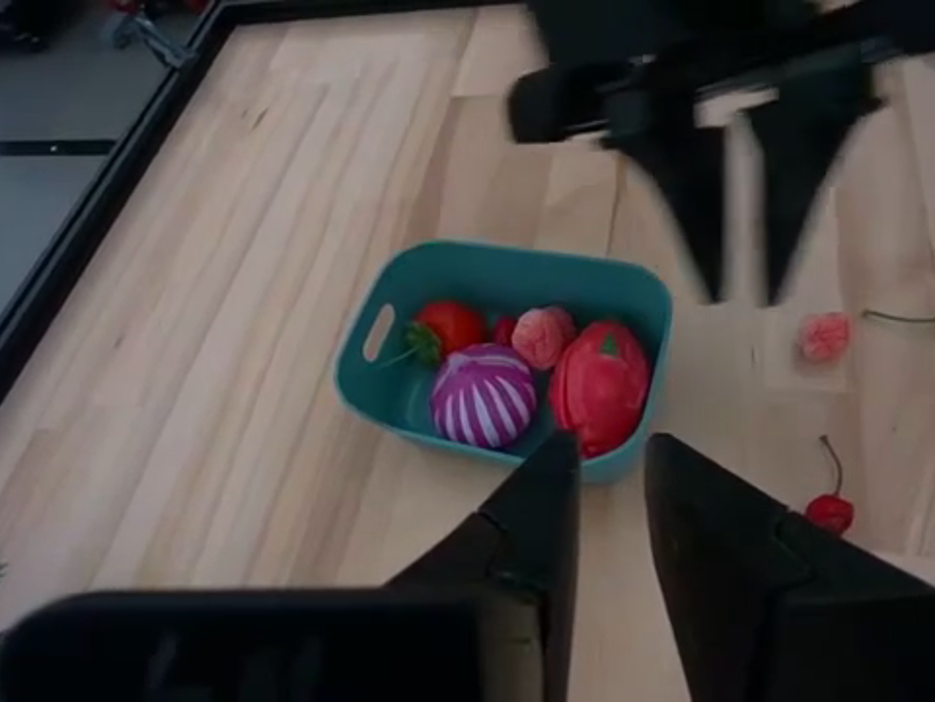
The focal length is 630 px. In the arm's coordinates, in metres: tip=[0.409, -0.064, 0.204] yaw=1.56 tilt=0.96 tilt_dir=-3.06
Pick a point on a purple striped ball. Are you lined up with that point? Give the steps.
Purple striped ball: at (486, 396)
Going straight down, the gripper lands at: (641, 665)
Error right in the image ≈ -0.065 m
Error up in the image ≈ 0.112 m
Image right, in the arm's axes = (cos(yaw), sin(yaw)) = (cos(1.56), sin(1.56)) = (0.011, 1.000)
Image up, in the arm's axes = (-sin(yaw), cos(yaw)) = (-1.000, 0.011)
Move = error right × image right + error up × image up = -0.065 × (0.011, 1.000) + 0.112 × (-1.000, 0.011) = (-0.113, -0.064) m
Goal = tip + move = (0.409, -0.064) + (-0.113, -0.064) = (0.296, -0.128) m
Length of the move = √((-0.113)² + (-0.064)²) = 0.130 m
Lined up (within 0.02 m)? 0.130 ≥ 0.02, so no
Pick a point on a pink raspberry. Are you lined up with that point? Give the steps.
Pink raspberry: at (822, 336)
Going straight down, the gripper lands at: (641, 665)
Error right in the image ≈ 0.105 m
Error up in the image ≈ 0.149 m
Image right, in the arm's axes = (cos(yaw), sin(yaw)) = (cos(1.56), sin(1.56)) = (0.011, 1.000)
Image up, in the arm's axes = (-sin(yaw), cos(yaw)) = (-1.000, 0.011)
Move = error right × image right + error up × image up = 0.105 × (0.011, 1.000) + 0.149 × (-1.000, 0.011) = (-0.148, 0.107) m
Goal = tip + move = (0.409, -0.064) + (-0.148, 0.107) = (0.261, 0.043) m
Length of the move = √((-0.148)² + 0.107²) = 0.183 m
Lined up (within 0.02 m)? 0.183 ≥ 0.02, so no
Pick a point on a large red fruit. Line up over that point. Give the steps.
Large red fruit: at (600, 383)
Going straight down, the gripper lands at: (641, 665)
Error right in the image ≈ -0.009 m
Error up in the image ≈ 0.112 m
Image right, in the arm's axes = (cos(yaw), sin(yaw)) = (cos(1.56), sin(1.56)) = (0.011, 1.000)
Image up, in the arm's axes = (-sin(yaw), cos(yaw)) = (-1.000, 0.011)
Move = error right × image right + error up × image up = -0.009 × (0.011, 1.000) + 0.112 × (-1.000, 0.011) = (-0.112, -0.008) m
Goal = tip + move = (0.409, -0.064) + (-0.112, -0.008) = (0.297, -0.072) m
Length of the move = √((-0.112)² + (-0.008)²) = 0.112 m
Lined up to begin with (within 0.02 m)? 0.112 ≥ 0.02, so no
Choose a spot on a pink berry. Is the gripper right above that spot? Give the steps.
Pink berry: at (544, 336)
Going straight down, the gripper lands at: (641, 665)
Error right in the image ≈ -0.038 m
Error up in the image ≈ 0.149 m
Image right, in the arm's axes = (cos(yaw), sin(yaw)) = (cos(1.56), sin(1.56)) = (0.011, 1.000)
Image up, in the arm's axes = (-sin(yaw), cos(yaw)) = (-1.000, 0.011)
Move = error right × image right + error up × image up = -0.038 × (0.011, 1.000) + 0.149 × (-1.000, 0.011) = (-0.149, -0.036) m
Goal = tip + move = (0.409, -0.064) + (-0.149, -0.036) = (0.260, -0.100) m
Length of the move = √((-0.149)² + (-0.036)²) = 0.153 m
Lined up (within 0.02 m)? 0.153 ≥ 0.02, so no
